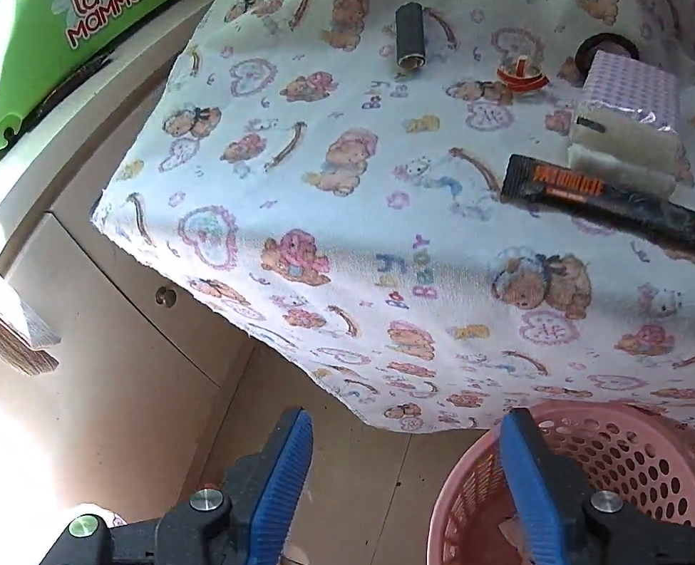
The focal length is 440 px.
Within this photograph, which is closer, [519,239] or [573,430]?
[519,239]

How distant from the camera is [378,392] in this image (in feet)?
1.30

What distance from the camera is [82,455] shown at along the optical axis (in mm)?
323

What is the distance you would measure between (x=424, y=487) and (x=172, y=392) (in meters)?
0.32

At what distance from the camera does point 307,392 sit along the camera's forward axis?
0.59 m

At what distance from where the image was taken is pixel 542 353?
18.4 cm

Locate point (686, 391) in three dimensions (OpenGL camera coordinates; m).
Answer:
(0.178, -0.057, -0.176)

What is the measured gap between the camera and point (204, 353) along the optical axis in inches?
19.64

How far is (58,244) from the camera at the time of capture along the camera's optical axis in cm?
28.2

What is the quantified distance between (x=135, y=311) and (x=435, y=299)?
31.7 cm

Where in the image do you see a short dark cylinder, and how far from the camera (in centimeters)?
(410,36), 23.4 centimeters

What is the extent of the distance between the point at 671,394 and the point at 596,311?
111 millimetres

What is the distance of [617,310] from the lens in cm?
13.8

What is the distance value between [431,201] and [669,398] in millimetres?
186

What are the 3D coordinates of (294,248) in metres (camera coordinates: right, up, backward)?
(-0.021, 0.014, -0.176)

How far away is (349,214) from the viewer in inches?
6.98

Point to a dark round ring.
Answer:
(602,44)

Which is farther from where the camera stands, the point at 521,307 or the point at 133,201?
the point at 133,201

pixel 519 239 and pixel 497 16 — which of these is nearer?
pixel 519 239
